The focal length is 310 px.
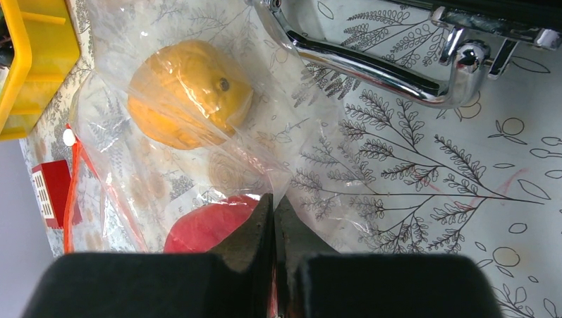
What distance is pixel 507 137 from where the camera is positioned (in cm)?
12.1

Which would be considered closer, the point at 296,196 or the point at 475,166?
the point at 475,166

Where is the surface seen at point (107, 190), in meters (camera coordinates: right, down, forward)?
(-0.207, 0.038, 0.359)

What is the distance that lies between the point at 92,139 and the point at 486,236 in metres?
0.385

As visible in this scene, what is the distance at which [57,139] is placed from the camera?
462mm

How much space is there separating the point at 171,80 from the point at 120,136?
186mm

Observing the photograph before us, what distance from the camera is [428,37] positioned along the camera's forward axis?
0.132 m

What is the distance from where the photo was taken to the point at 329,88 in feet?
0.541

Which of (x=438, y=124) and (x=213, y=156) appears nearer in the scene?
(x=438, y=124)

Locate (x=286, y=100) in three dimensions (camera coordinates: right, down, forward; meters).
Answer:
(0.003, -0.035, 0.183)

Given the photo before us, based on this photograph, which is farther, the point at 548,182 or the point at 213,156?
the point at 213,156

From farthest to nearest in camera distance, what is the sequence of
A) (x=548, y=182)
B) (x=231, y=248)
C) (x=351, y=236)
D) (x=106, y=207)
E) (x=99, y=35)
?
1. (x=106, y=207)
2. (x=99, y=35)
3. (x=351, y=236)
4. (x=548, y=182)
5. (x=231, y=248)

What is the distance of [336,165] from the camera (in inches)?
6.71

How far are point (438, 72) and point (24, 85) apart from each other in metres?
0.434

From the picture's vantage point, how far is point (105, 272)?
32 mm

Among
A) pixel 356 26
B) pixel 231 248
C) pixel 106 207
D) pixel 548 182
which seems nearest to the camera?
pixel 231 248

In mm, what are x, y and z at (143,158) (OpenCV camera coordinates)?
(-136, -1, 299)

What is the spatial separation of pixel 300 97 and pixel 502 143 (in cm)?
10.0

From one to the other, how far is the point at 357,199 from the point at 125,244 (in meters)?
0.320

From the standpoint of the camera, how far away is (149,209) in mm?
306

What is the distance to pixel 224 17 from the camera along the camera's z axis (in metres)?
0.202

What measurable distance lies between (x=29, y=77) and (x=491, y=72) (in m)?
0.421

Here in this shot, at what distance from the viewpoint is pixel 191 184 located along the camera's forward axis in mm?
256
